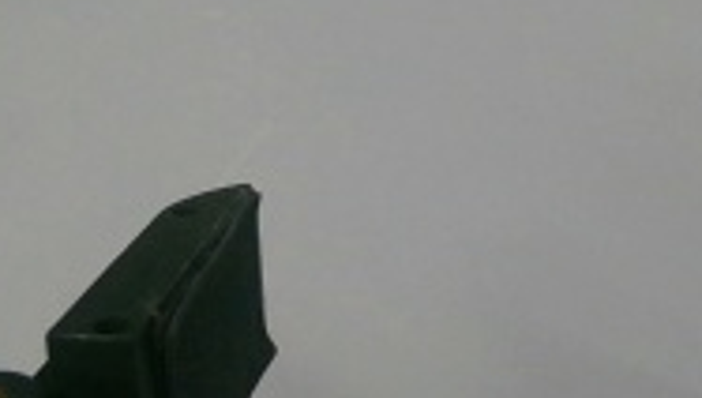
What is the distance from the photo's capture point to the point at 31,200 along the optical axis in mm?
246

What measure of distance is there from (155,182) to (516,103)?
0.386ft

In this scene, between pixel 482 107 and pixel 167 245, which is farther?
pixel 482 107

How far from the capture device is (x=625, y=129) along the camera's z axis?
260mm

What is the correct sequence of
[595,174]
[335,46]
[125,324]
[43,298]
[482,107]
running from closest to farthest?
[125,324] → [43,298] → [595,174] → [482,107] → [335,46]

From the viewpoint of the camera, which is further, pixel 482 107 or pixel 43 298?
pixel 482 107

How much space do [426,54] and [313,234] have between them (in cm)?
9.4

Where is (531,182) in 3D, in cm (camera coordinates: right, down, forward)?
(5.5, -0.5, 24.3)

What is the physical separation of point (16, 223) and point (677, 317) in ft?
0.602

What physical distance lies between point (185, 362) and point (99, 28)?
0.256m

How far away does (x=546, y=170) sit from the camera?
0.809ft

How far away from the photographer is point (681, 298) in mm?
210

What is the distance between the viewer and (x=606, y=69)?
28.3cm

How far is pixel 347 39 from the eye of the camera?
0.983ft

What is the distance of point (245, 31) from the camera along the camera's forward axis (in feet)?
1.001

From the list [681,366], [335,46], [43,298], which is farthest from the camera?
[335,46]

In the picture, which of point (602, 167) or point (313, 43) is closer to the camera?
point (602, 167)

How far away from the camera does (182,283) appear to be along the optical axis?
78mm

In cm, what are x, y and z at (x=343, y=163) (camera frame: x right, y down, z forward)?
(-0.2, -1.1, 25.3)

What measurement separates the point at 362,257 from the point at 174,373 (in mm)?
153

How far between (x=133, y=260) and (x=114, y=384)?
0.016 metres

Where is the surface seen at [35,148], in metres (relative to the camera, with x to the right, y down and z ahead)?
(-0.096, -0.015, 0.263)

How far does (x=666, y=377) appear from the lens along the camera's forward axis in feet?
0.632
